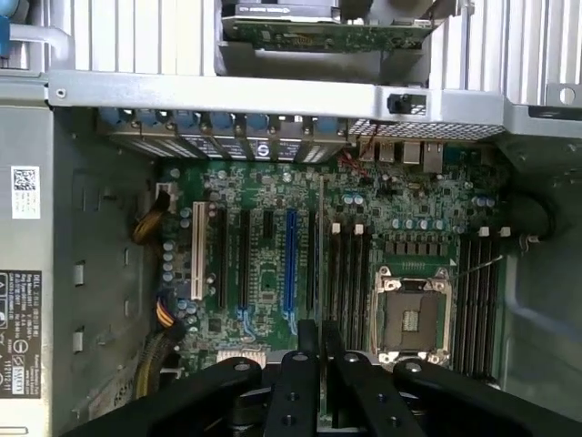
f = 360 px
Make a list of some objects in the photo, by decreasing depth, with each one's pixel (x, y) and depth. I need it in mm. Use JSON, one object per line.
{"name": "black ram slot", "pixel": [471, 334], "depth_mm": 339}
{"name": "black ram slot", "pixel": [458, 350], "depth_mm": 339}
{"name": "black ram slot", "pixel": [492, 302], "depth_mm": 337}
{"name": "black ram slot", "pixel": [484, 288], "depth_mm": 336}
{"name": "black ram slot", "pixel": [362, 315], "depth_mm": 333}
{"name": "green circuit board", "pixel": [414, 220], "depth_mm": 332}
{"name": "black ram slot", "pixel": [352, 333], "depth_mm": 332}
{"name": "black ram slot", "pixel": [332, 301], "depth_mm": 331}
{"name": "black ram slot", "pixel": [344, 272], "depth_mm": 331}
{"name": "black ram slot", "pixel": [313, 240], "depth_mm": 326}
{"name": "black ram slot", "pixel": [268, 225], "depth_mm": 321}
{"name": "blue expansion slot", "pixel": [291, 232], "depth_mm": 320}
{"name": "black ram slot", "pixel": [244, 272], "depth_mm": 320}
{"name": "black ram slot", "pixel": [222, 215], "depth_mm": 317}
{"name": "white pci slot", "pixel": [200, 209], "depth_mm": 310}
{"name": "green circuit board", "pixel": [273, 35], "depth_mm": 283}
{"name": "black cable bundle", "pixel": [144, 230], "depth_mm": 255}
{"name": "black cable bundle", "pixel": [161, 346], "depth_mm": 250}

